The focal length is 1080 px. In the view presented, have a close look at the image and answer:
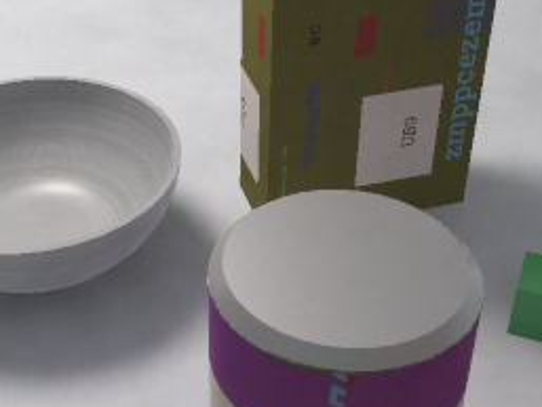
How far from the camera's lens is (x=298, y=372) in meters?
0.278

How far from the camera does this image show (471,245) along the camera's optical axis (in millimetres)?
482

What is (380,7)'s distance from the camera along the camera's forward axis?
1.405ft

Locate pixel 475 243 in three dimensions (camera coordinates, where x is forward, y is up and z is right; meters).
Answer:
(0.483, -0.017, 0.086)

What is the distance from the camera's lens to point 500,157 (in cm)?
53.5

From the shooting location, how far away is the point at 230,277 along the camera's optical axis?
29.5cm

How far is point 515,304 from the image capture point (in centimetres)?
43.0

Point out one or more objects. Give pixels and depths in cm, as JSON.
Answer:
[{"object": "bowl", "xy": [30, 180], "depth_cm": 50.0}]

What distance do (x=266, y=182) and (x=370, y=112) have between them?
51 mm

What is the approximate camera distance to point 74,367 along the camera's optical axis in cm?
41.5

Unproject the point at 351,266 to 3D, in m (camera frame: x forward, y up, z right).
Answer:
(0.300, -0.017, 0.021)

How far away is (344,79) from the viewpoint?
0.443 metres
